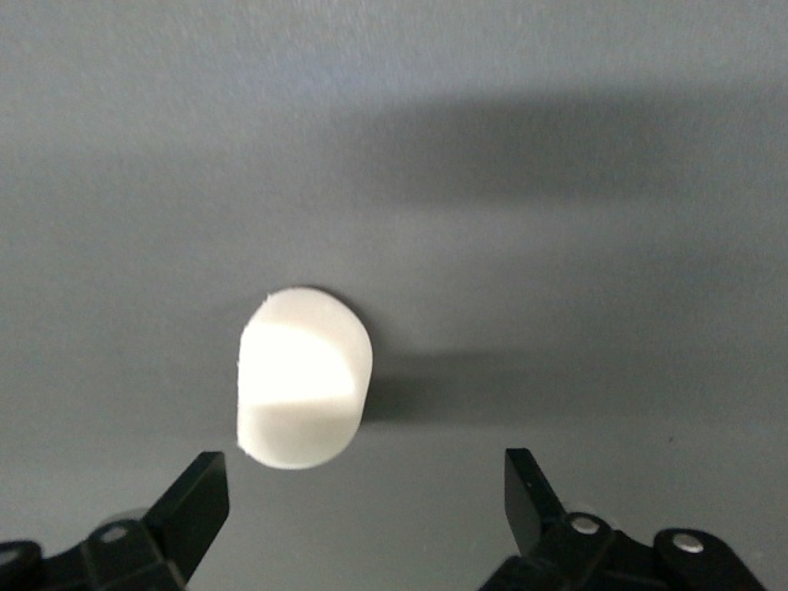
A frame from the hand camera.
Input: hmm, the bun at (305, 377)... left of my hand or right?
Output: left
